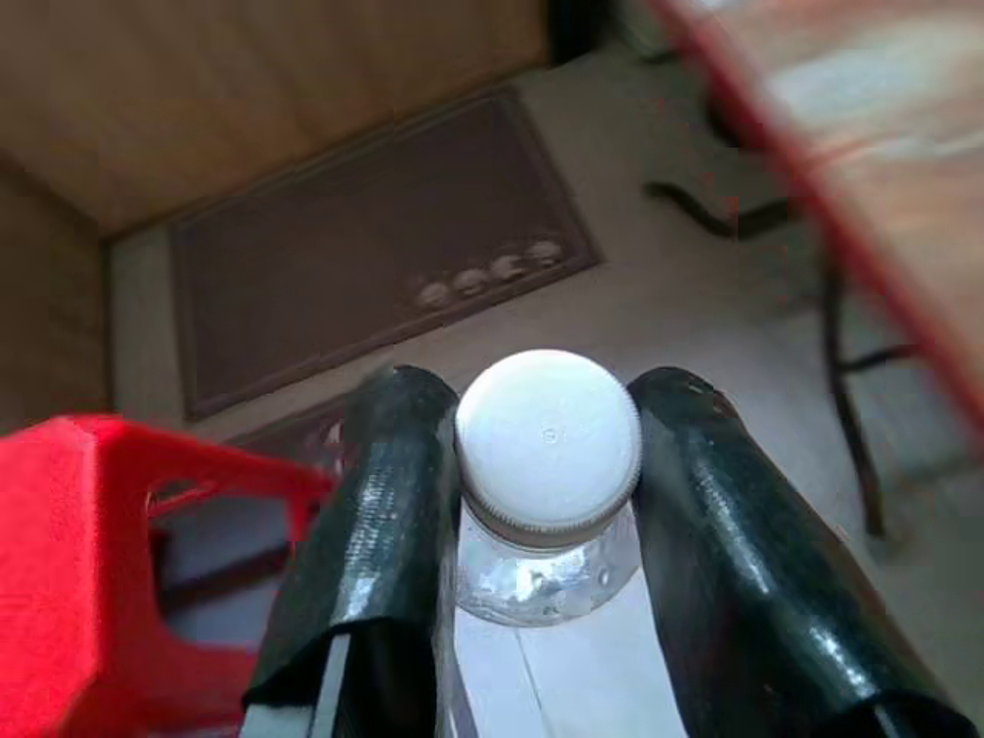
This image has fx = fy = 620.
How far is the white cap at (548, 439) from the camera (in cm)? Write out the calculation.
Real size: about 2.8 cm
Opposite edges: (548, 351), (548, 546)
Size in the image = 546 - 351 = 195 px
Depth = focal length * real size / size in the image = 620 * 2.8 / 195 = 8.9 cm
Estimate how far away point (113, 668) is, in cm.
49.9
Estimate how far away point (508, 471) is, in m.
0.08
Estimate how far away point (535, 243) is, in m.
1.03
